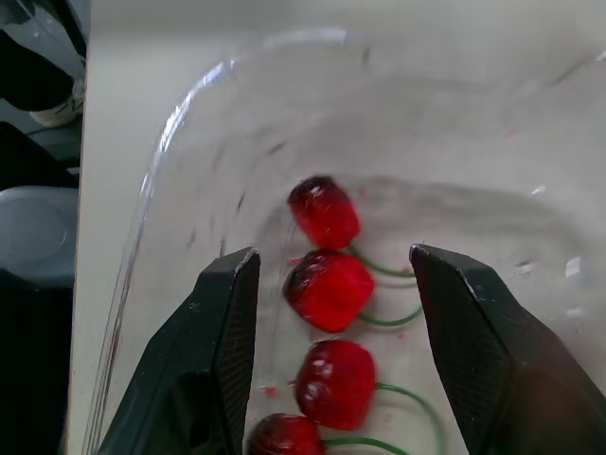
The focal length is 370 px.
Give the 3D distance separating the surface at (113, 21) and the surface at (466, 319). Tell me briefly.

Close to 9.0 in.

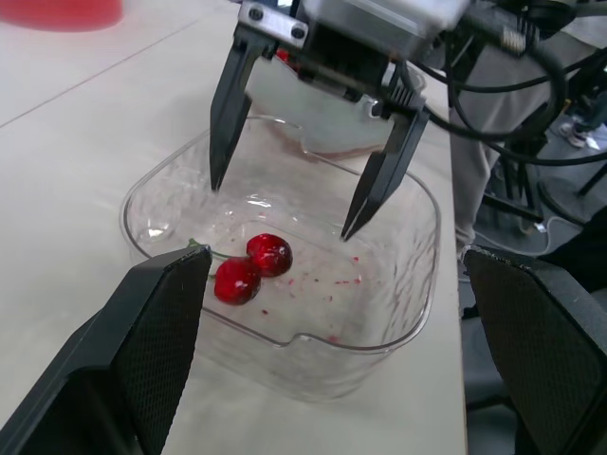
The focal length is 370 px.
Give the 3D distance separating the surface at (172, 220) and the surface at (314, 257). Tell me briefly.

Close to 4.1 in.

